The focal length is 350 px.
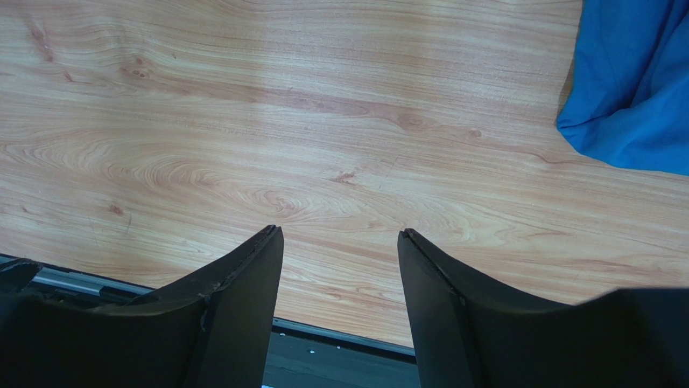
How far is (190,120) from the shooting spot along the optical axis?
11.98 inches

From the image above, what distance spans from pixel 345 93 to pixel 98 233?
0.344m

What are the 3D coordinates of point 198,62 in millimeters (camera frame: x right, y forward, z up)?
(-113, 275, 104)

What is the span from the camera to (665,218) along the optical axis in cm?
26.4

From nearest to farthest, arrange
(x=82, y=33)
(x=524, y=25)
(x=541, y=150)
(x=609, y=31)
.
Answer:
(x=609, y=31) < (x=524, y=25) < (x=541, y=150) < (x=82, y=33)

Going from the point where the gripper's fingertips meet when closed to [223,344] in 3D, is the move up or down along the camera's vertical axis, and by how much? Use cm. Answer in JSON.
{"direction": "down", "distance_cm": 1.8}

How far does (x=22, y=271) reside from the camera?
167 mm

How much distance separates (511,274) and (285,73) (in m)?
0.265

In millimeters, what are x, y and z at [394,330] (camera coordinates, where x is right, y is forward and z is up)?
(61, 387, -154)

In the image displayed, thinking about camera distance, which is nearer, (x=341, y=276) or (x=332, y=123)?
(x=332, y=123)

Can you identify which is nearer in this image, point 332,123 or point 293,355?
point 332,123

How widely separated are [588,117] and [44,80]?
44.5 centimetres

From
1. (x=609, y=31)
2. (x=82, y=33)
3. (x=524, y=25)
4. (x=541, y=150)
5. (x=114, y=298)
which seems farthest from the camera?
(x=114, y=298)

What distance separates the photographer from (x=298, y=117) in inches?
11.11

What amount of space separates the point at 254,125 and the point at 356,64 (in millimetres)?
101

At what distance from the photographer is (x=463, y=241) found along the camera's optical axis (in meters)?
0.310

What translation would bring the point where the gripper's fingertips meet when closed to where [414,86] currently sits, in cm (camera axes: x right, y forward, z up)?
(5.5, 10.3, 9.5)

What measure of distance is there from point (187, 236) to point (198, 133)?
0.420ft

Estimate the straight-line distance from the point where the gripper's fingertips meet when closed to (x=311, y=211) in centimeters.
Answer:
18.0

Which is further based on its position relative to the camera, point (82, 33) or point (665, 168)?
point (82, 33)

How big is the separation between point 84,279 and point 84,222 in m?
0.109

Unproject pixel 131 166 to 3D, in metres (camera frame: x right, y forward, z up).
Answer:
(-0.208, 0.344, 0.027)

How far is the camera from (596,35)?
8.10 inches

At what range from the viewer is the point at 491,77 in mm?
239

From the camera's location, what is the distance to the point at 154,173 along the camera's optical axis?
343mm

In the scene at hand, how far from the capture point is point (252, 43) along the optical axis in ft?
0.852

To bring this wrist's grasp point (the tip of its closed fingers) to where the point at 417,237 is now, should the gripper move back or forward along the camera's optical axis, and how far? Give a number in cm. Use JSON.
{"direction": "back", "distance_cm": 2.3}
